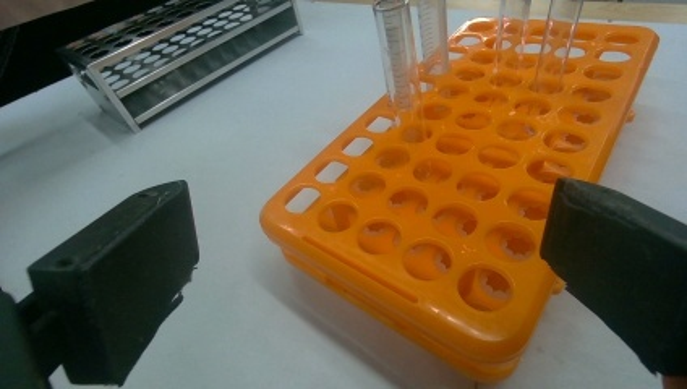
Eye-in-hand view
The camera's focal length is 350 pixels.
lens-to-point at column 294, row 154 distance (centimetres): 28
lens-to-point at column 488, row 153 distance (centimetres): 17
lens-to-point at column 635, row 149 distance (centimetres): 22
lens-to-orange rack @ column 486, row 162 distance (centimetres): 17
lens-to-point at column 136, row 316 distance (centimetres): 7
lens-to-point at column 559, row 193 distance (centimetres): 8
3D distance between the point at column 294, row 154 and the point at column 488, row 153 (centimetres): 15
